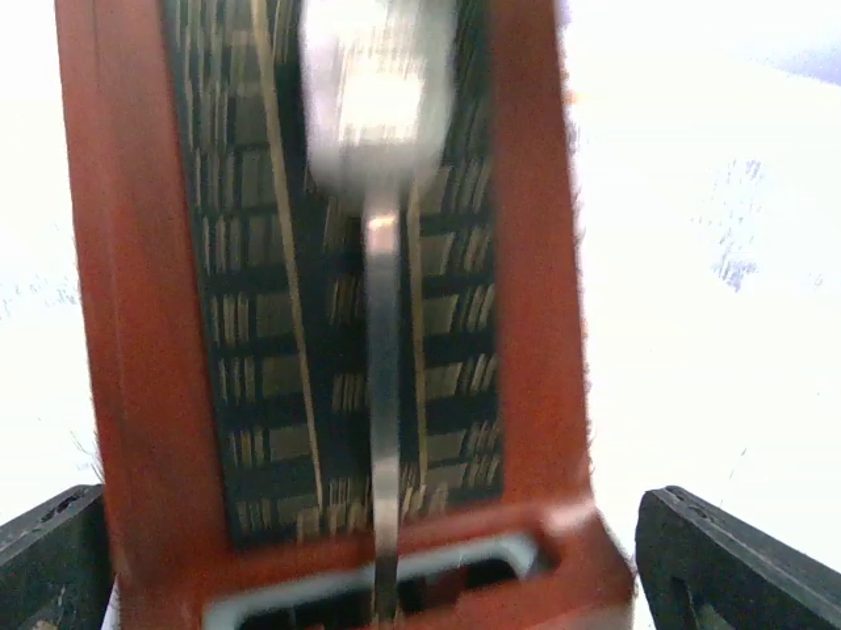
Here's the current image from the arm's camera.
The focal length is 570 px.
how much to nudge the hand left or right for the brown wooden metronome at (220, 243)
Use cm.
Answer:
2.1 cm to the left
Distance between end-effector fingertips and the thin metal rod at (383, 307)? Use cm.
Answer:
4.0 cm
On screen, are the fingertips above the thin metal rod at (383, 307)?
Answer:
no
